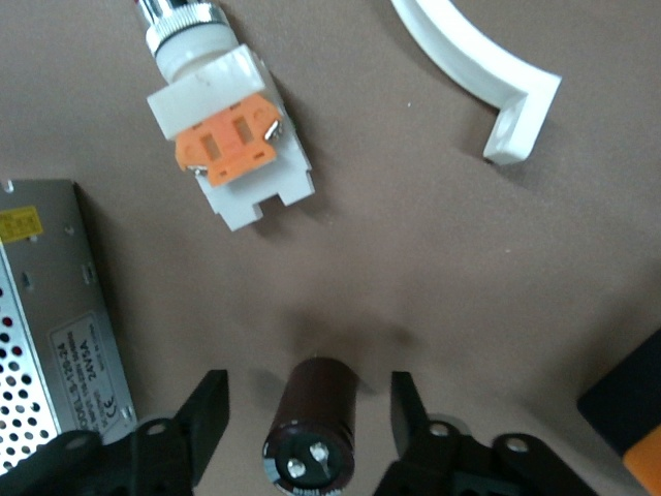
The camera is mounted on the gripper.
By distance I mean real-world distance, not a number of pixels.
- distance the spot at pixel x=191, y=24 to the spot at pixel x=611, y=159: 14.7 centimeters.
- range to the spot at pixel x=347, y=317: 16.1 centimeters.
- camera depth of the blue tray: Blue tray not visible.
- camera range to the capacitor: 12.0 centimeters.
